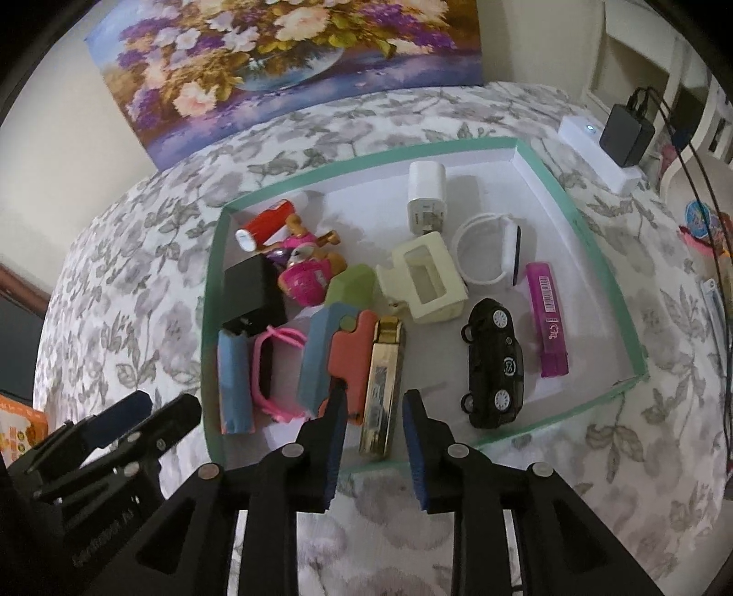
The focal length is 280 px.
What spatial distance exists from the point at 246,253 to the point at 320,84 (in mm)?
297

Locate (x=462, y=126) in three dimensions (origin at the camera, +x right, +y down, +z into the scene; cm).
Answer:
(10.2, -22.1, 24.9)

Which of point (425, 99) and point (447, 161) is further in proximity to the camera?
point (425, 99)

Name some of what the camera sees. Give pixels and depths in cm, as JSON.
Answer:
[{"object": "black car", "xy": [493, 362], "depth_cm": 14.1}]

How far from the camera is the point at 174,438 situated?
0.337 feet

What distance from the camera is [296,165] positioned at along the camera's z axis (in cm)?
27.0

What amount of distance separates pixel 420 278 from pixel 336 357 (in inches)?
2.73

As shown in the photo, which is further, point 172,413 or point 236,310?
point 236,310

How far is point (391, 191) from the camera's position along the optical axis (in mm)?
229

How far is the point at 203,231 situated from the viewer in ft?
0.873

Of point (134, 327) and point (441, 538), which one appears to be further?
point (134, 327)

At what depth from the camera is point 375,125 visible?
278mm

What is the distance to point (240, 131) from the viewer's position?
13.71 inches

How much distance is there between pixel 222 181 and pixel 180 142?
8.12 inches

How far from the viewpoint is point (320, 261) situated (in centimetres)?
17.7

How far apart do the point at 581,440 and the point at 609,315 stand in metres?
0.092

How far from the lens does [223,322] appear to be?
179mm

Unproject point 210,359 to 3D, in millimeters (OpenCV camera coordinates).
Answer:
(-118, 27, 181)
